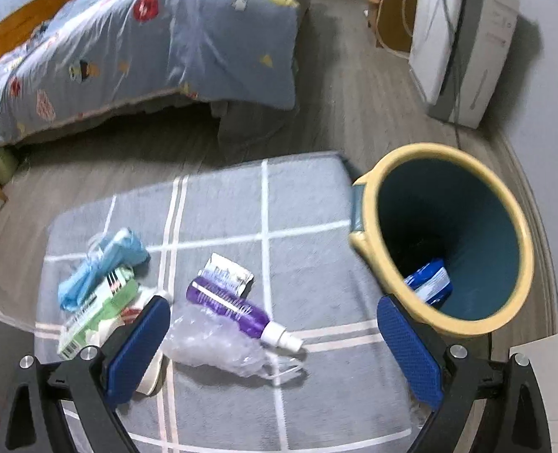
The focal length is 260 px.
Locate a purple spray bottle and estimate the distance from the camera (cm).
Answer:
[234, 310], 23.3 cm

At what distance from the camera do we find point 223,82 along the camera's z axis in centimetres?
49.1

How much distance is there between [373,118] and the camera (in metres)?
0.744

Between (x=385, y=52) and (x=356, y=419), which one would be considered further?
(x=385, y=52)

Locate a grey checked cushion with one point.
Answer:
[234, 406]

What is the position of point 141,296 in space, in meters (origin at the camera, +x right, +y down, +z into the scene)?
(-0.150, 0.076, 0.246)

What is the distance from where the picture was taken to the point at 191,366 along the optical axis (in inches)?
9.20

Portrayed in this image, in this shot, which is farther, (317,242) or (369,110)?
(369,110)

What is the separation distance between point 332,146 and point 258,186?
0.429 m

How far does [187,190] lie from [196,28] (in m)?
0.372

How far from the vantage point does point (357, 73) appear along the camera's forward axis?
90.9 centimetres

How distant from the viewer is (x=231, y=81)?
49.0 cm

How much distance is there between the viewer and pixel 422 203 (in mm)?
386

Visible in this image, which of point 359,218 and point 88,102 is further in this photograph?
point 88,102

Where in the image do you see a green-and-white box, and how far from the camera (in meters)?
(98, 317), 0.210 meters

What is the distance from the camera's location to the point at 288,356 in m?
0.232

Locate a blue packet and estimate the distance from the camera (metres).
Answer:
(432,280), 0.390 metres

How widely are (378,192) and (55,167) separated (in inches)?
50.01

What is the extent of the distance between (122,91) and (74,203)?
16.59 inches

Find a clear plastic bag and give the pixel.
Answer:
(214,345)

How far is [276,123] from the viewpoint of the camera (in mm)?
698

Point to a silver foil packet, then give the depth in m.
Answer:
(230,270), 0.278 m

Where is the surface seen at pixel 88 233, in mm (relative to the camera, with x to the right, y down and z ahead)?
(-304, 11, 331)
